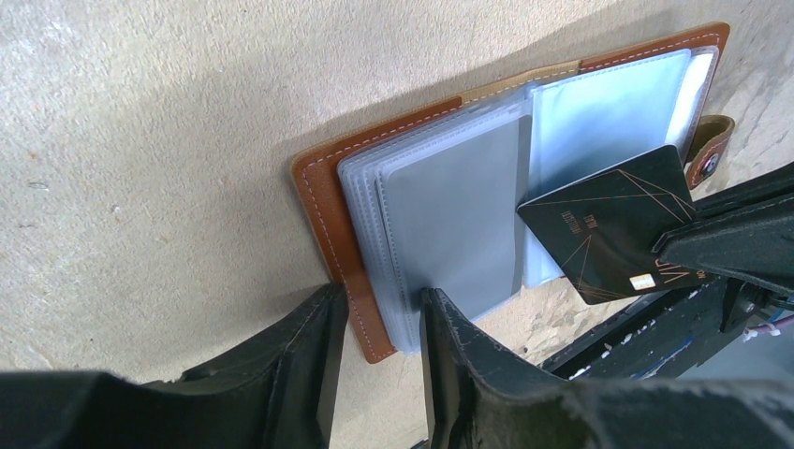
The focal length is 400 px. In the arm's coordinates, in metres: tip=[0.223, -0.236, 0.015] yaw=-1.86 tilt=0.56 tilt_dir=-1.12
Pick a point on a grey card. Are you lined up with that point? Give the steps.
Grey card: pixel (459, 224)
Where the gripper would land: (381, 294)
Gap right in the image ~ 0.026 m
Gap up in the image ~ 0.027 m
Image right, in the arm's axes = (cos(yaw), sin(yaw)) = (cos(-1.86), sin(-1.86)) = (-0.285, -0.958)
Image up, in the arm's axes = (-sin(yaw), cos(yaw)) = (0.958, -0.285)
Move = gap right * image right + gap up * image up = 0.026 * (-0.285, -0.958) + 0.027 * (0.958, -0.285) = (0.018, -0.033) m
Target = tip + move = (0.223, -0.236) + (0.018, -0.033) = (0.241, -0.269) m
Distance to move = sqrt(0.018**2 + (-0.033)**2) = 0.038 m
Lined up (within 0.02 m)? 0.038 >= 0.02, so no
